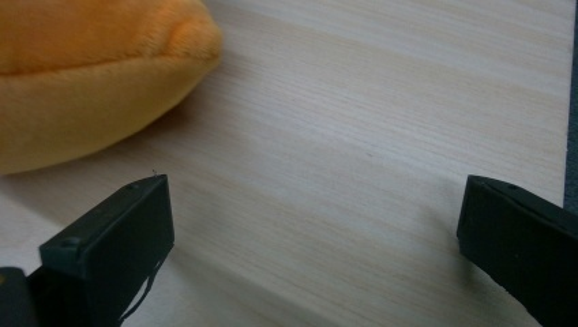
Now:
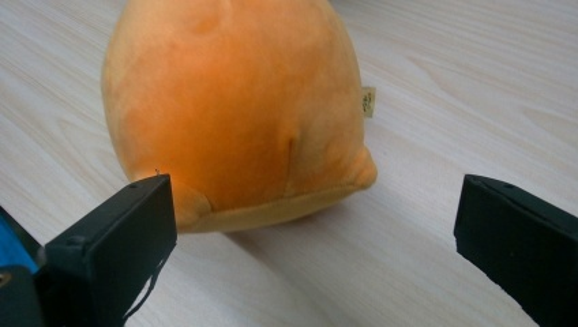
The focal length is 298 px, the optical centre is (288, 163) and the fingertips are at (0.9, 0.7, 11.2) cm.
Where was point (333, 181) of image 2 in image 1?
[119, 43]
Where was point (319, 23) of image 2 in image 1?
out of view
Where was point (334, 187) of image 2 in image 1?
[129, 57]
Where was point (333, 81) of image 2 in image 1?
out of view
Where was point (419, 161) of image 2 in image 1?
[320, 51]
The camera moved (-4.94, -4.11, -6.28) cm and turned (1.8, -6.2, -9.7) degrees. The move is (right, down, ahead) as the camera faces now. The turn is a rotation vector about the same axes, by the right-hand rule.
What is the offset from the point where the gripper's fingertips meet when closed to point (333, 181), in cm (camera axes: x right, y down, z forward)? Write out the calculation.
Match in image 1: (119, 43)
Lens distortion: small
With the camera's turn undone = (119, 43) rotated by (-1.8, 6.2, 9.7) degrees = (181, 37)
Parallax in x = 181 - 333 = -152 px
Pixels from centre = 181 - 288 = -107 px
Depth = (focal length × move right - pixels from centre × move ahead) / parallax = (298 × (-4.94) - (-107) × (-6.28)) / (-152) = (-1472.12 - 671.96) / (-152) = -2144.08 / (-152) = 14.1 cm
Right of the camera = (x - centre x) × depth / focal length = (333 - 288) × 14.1 / 298 = 2.1 cm
Down from the camera = (y - centre y) × depth / focal length = (181 - 163) × 14.1 / 298 = 0.9 cm
Offset = (right, down, depth) - fingertips = (2.1, 0.9, 14.1) - (0.9, 0.7, 11.2) = (1.2, 0.2, 2.9) cm
Between the fingers? no
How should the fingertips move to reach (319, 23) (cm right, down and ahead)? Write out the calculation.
Match in image 1: out of view, so can't triangulate
Depth ≈ 12.3 cm
Right of the camera = (x - centre x) × depth / focal length = (319 - 288) × 12.3 / 298 = 1.3 cm
Down from the camera = (y - centre y) × depth / focal length = (23 - 163) × 12.3 / 298 = -5.8 cm
Offset = (right, down, depth) - fingertips = (1.3, -5.8, 12.3) - (0.9, 0.7, 11.2) = (0.4, -6.5, 1.1) cm
Between the fingers? no
